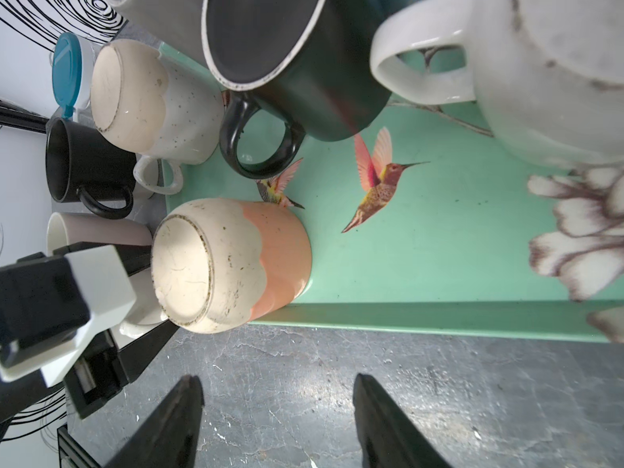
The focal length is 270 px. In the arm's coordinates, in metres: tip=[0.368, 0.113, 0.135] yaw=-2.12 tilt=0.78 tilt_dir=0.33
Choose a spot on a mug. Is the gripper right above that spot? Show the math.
Mug: pixel (235, 264)
Spot straight below the gripper: (371, 315)
Error right in the image ≈ -0.059 m
Error up in the image ≈ 0.034 m
Image right, in the arm's axes = (cos(yaw), sin(yaw)) = (cos(-2.12), sin(-2.12)) = (-0.522, -0.853)
Image up, in the arm's axes = (-sin(yaw), cos(yaw)) = (0.853, -0.522)
Move = error right × image right + error up × image up = -0.059 × (-0.522, -0.853) + 0.034 × (0.853, -0.522) = (0.060, 0.033) m
Target = tip + move = (0.368, 0.113) + (0.060, 0.033) = (0.428, 0.146) m
Length of the move = √(0.060² + 0.033²) = 0.068 m
Lined up (within 0.02 m)? 0.068 ≥ 0.02, so no
